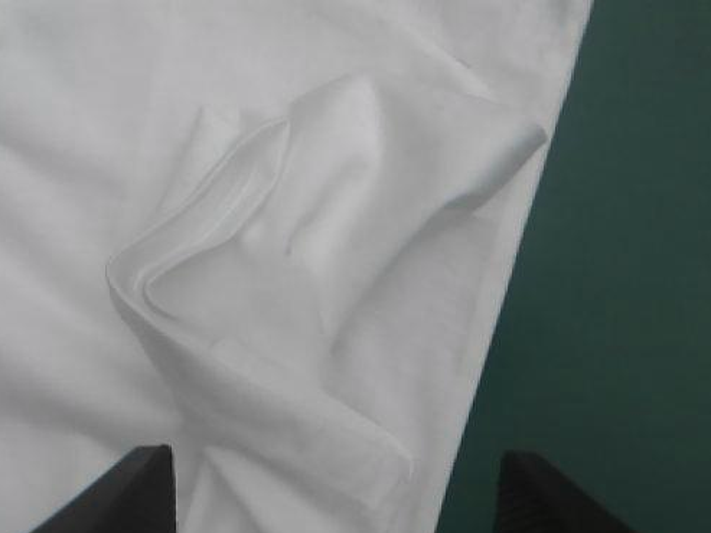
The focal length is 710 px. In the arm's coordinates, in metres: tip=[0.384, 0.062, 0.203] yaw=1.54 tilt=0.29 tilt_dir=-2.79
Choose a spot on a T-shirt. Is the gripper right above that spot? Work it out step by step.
T-shirt: pixel (42, 189)
Spot straight below the gripper: (369, 373)
Offset right in the image ≈ -0.115 m
Offset up in the image ≈ 0.060 m
Image right, in the arm's axes = (cos(yaw), sin(yaw)) = (cos(1.54), sin(1.54)) = (0.031, 1.000)
Image up, in the arm's axes = (-sin(yaw), cos(yaw)) = (-1.000, 0.031)
Move = offset right * image right + offset up * image up = -0.115 * (0.031, 1.000) + 0.060 * (-1.000, 0.031) = (-0.064, -0.113) m
New position = tip + move = (0.384, 0.062) + (-0.064, -0.113) = (0.320, -0.051) m
Distance to move = sqrt((-0.064)^2 + (-0.113)^2) = 0.130 m
Lined up (within 0.02 m)? 0.130 >= 0.02, so no
